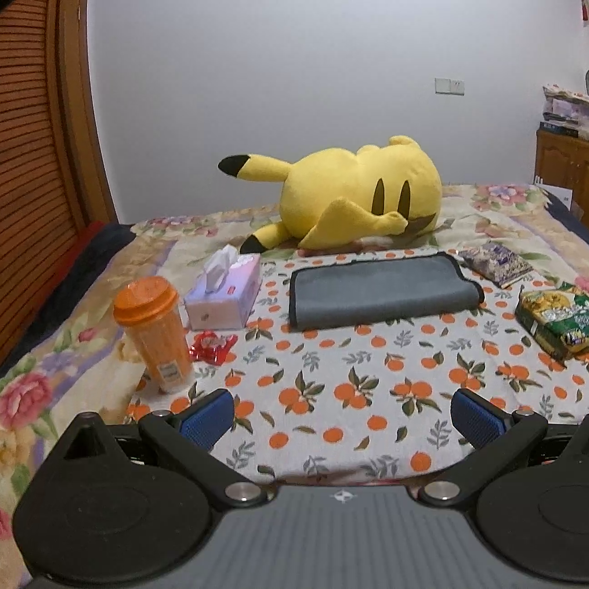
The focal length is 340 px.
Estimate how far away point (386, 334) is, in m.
0.473
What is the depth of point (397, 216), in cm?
70.8
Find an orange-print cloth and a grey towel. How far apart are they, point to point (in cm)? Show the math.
Orange-print cloth: at (345, 406), depth ≈ 36.8 cm
Grey towel: at (370, 291), depth ≈ 54.5 cm
Gap in the image plane ≈ 14.5 cm
Depth gap = 54.5 − 36.8 = 17.7 cm
Distance = √(gap in the image plane² + depth gap²) = √(14.5² + 17.7²) = 22.9 cm
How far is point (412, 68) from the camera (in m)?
1.410
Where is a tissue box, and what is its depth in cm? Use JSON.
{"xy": [227, 307], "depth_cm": 47.7}
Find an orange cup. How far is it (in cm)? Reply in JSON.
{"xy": [146, 307], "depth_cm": 31.8}
